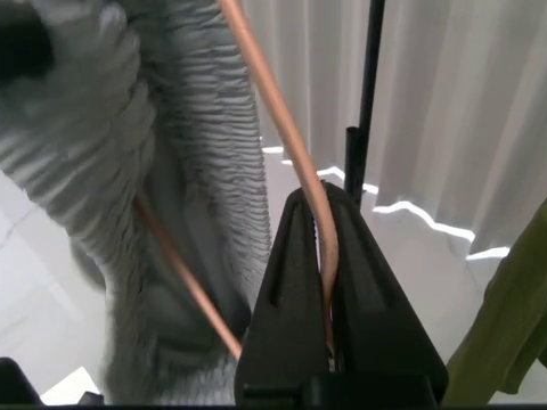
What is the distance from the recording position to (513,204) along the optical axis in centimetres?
119.8

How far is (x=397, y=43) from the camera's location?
119.2 centimetres

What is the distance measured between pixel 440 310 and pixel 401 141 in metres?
0.631

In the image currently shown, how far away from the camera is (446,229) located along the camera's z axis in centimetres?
145.2

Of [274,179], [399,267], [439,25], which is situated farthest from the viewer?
[274,179]

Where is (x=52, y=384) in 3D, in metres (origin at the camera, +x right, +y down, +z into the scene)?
(-0.661, 0.539, 1.103)

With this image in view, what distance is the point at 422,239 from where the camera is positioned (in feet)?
4.740

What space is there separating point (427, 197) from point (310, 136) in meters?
0.592

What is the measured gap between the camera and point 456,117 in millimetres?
1203

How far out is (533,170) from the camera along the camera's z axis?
1.093m

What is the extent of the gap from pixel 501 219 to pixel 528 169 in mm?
221

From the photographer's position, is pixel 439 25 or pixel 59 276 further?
pixel 59 276

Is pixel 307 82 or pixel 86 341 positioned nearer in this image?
pixel 86 341

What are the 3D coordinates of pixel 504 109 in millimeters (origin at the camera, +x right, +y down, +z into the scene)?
(698, -288, 1077)

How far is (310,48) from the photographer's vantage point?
1.457 metres

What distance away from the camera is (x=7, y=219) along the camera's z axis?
162.8cm

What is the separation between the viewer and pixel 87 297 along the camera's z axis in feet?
4.325

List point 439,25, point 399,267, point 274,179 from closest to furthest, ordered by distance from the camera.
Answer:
point 439,25, point 399,267, point 274,179

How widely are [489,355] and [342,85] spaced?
119.1 cm

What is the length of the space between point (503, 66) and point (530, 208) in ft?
1.560

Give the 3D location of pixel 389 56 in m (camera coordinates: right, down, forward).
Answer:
(0.396, -0.510, 1.237)

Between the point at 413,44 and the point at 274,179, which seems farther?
the point at 274,179

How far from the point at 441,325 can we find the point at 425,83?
80.8cm
